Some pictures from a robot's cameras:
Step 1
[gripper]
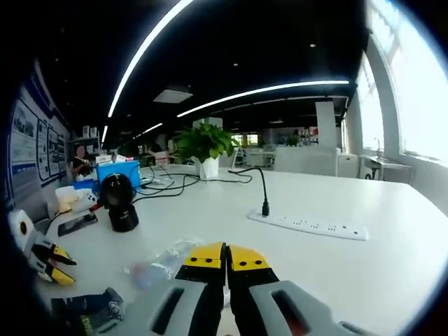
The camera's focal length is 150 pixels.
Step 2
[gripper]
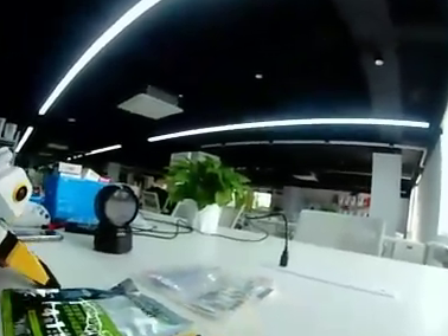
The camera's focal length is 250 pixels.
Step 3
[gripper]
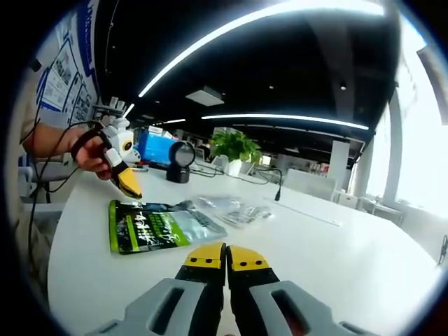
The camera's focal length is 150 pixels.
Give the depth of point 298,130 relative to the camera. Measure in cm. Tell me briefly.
Point 298,130 sits about 461 cm away.
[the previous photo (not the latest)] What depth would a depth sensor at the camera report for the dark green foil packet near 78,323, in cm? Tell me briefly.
Close to 15 cm.
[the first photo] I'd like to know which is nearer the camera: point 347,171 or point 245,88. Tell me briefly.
The closer one is point 347,171.
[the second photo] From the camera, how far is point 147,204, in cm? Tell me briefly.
Close to 435 cm.
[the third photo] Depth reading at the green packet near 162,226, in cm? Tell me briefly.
17 cm or so.
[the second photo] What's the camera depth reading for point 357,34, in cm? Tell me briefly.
Somewhere near 210 cm.
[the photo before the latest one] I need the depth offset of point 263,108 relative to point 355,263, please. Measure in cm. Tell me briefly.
Around 354 cm deeper.
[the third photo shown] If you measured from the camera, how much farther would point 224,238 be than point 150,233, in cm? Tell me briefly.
6 cm behind.
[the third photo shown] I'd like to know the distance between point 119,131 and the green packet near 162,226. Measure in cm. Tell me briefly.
Somewhere around 23 cm.
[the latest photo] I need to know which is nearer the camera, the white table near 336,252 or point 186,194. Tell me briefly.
The white table near 336,252 is closest.
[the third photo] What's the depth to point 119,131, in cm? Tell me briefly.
Approximately 24 cm.
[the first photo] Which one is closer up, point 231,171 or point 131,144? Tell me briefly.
point 231,171
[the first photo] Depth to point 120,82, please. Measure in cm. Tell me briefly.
It's 202 cm away.
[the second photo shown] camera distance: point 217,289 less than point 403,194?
yep
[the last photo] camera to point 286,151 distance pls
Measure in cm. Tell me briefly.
527 cm or so.
